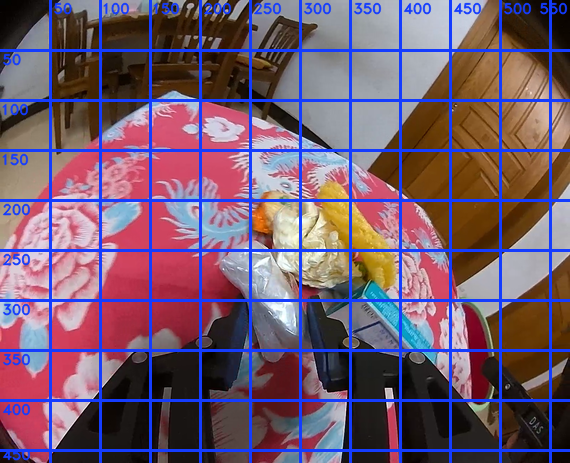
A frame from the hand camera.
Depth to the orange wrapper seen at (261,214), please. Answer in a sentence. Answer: From the lens, the orange wrapper seen at (261,214) is about 17.7cm away.
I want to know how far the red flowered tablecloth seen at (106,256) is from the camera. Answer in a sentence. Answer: From where the picture was taken, the red flowered tablecloth seen at (106,256) is about 12.0cm away.
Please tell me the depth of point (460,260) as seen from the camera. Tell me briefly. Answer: The range from the camera to point (460,260) is 111.8cm.
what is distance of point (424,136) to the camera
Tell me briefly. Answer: The estimated depth of point (424,136) from the camera is 113.4cm.
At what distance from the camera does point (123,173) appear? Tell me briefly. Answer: The photo places point (123,173) at a depth of 16.3cm.
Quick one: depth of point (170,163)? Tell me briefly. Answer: Along the camera's viewing axis, point (170,163) is 19.2cm out.
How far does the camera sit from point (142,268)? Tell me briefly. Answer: From the lens, point (142,268) is about 12.9cm away.
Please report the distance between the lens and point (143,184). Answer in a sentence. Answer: Seen from the camera, point (143,184) lies at a depth of 16.6cm.
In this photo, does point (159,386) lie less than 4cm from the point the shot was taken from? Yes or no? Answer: No
